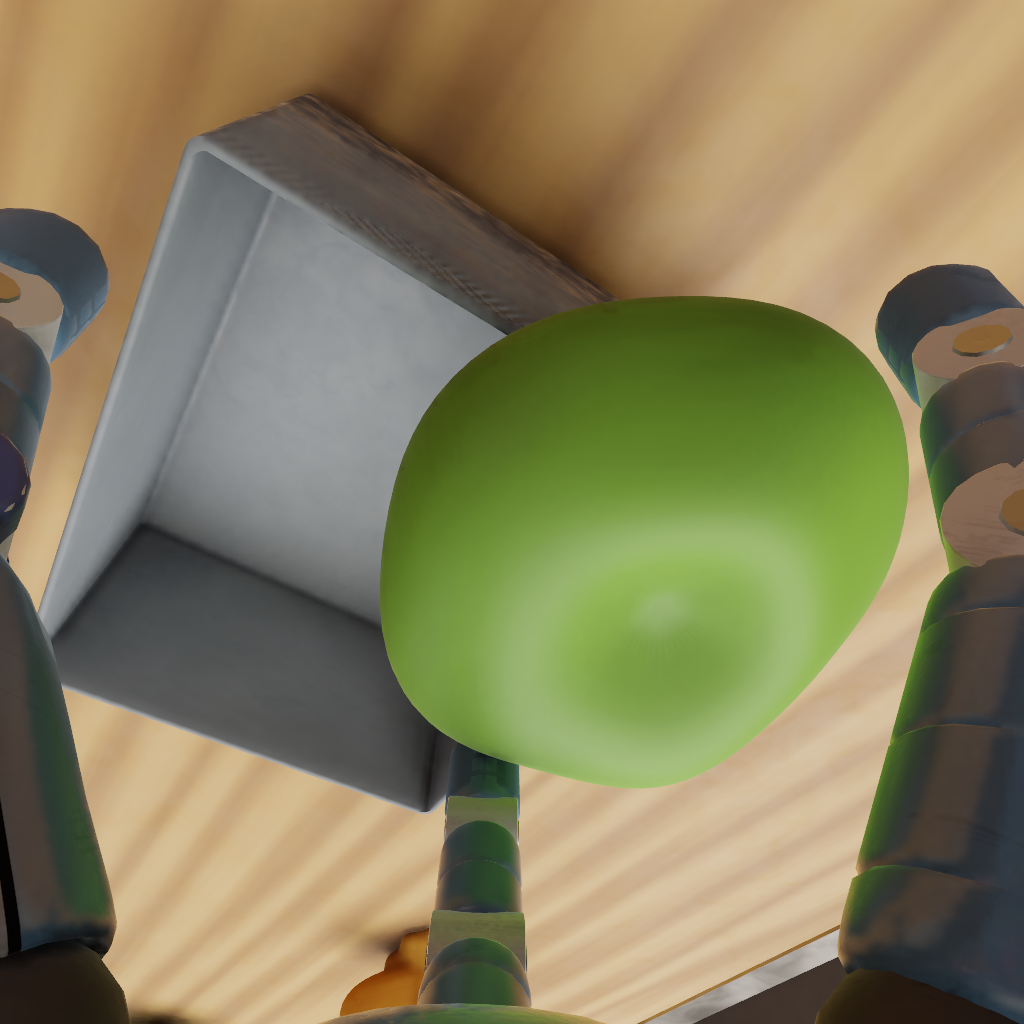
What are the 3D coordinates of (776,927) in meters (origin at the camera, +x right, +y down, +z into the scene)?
(0.226, 0.356, 0.594)

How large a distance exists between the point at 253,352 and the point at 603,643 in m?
0.213

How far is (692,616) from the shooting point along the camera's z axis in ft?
0.513

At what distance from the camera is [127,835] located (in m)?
0.526

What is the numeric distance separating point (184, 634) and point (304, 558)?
2.66 inches

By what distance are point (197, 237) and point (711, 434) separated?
0.506ft

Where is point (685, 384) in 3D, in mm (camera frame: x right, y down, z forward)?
(32, -24, 130)

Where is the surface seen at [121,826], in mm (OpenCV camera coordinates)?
(-292, 235, 519)

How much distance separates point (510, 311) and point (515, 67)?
103 millimetres

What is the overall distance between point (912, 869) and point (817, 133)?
0.261m

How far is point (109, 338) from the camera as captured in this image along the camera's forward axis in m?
0.292

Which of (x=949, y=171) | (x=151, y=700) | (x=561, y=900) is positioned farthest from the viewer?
(x=561, y=900)

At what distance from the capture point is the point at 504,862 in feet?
0.474

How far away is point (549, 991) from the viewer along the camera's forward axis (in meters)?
0.683

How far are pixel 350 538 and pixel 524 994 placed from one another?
0.845 ft

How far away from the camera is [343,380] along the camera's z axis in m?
0.299

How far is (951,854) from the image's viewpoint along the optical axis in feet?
0.163

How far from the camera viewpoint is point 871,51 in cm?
22.9

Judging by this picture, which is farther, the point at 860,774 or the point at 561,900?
the point at 561,900

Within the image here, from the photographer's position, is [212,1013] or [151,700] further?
[212,1013]

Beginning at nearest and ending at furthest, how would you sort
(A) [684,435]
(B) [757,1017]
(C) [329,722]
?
(A) [684,435] < (C) [329,722] < (B) [757,1017]

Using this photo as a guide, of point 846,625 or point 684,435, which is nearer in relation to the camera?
point 684,435

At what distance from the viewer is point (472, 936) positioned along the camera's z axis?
0.125 metres
